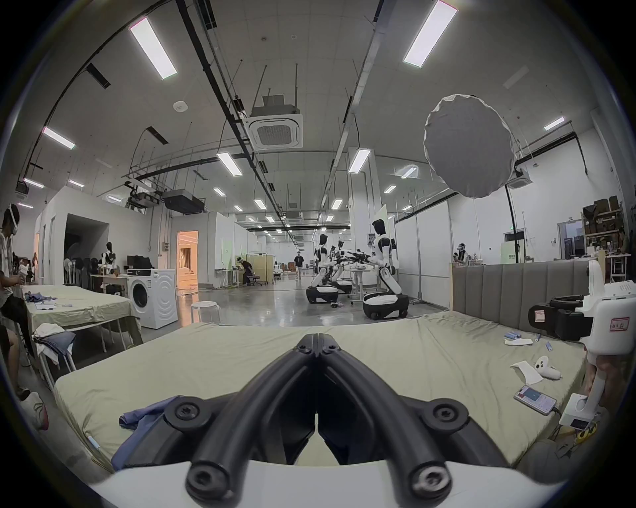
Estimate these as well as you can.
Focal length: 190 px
How far is the point at x=167, y=292 from me, looking through this camera?
A: 2.17 m
B: 3.75 m
A
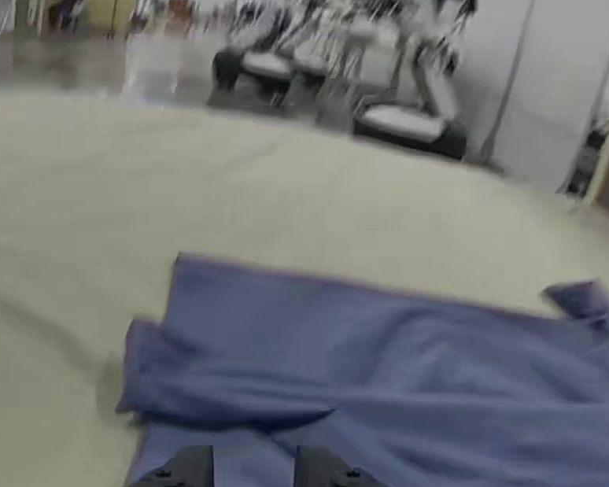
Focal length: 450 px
How far is the point at x=331, y=114 from me, looking through this camera?
A: 2.26 m
B: 3.93 m
B
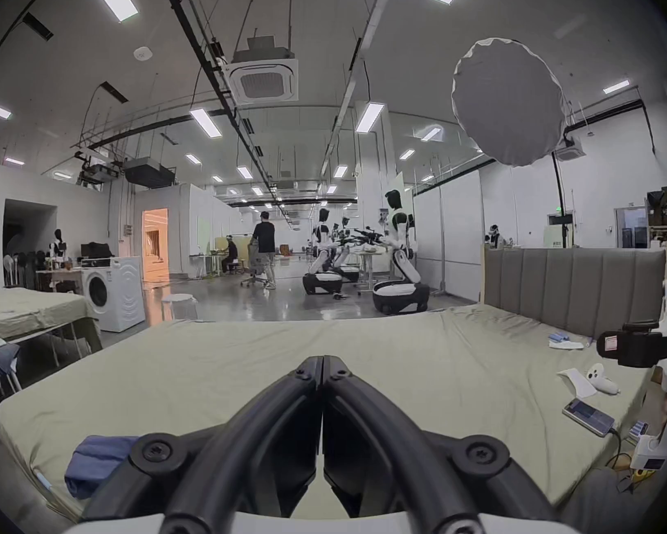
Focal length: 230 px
How far is the point at x=369, y=90 from me, looking through this camera?
A: 2.84 m
B: 0.89 m
C: 1.59 m
D: 5.06 m
D
